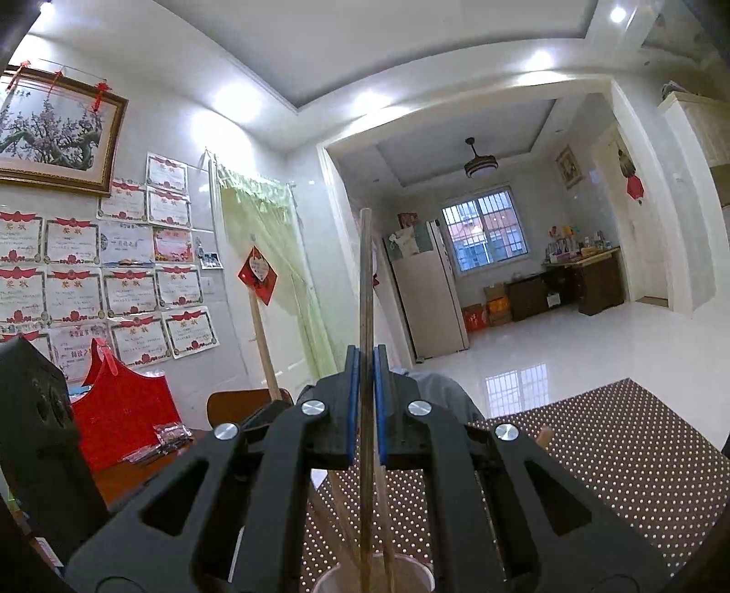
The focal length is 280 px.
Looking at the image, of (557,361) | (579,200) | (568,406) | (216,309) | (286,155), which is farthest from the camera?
(579,200)

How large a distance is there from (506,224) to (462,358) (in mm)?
2446

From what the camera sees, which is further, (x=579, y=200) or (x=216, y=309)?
(x=579, y=200)

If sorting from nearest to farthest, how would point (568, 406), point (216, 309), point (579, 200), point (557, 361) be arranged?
point (568, 406)
point (216, 309)
point (557, 361)
point (579, 200)

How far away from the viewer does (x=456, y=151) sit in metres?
3.448

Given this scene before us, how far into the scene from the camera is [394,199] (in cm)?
457.2

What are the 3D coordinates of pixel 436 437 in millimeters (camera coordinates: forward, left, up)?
(67, -19, -43)

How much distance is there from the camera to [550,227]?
151.75 inches

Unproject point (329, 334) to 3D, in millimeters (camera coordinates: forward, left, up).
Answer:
(2254, 298, -430)

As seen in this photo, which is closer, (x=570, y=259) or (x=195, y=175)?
(x=195, y=175)

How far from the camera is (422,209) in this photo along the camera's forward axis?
456.7 centimetres

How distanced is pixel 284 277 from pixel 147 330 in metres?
1.301

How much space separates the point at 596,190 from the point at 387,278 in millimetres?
3042

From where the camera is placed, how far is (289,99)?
1.803m

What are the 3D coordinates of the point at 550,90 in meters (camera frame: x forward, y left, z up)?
(1.691, -1.673, 1.735)

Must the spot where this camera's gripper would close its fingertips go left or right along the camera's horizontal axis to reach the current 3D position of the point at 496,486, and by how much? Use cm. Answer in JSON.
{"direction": "right", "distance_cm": 3.3}

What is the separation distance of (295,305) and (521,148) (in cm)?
396.4

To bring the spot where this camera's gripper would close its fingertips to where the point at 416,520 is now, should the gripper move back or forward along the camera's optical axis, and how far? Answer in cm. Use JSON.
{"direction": "forward", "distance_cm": 12.0}

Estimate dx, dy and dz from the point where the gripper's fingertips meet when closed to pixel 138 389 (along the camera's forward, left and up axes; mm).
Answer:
(463, 687, -288)

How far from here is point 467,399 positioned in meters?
0.559

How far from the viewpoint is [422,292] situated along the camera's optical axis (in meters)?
3.524

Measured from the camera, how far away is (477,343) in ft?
11.282

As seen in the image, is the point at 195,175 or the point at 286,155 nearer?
the point at 195,175

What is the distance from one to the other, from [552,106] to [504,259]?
8.356 feet

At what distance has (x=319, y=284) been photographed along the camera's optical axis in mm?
2281

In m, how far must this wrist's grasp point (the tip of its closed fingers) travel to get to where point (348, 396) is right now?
0.041

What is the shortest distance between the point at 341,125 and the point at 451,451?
2.571 metres
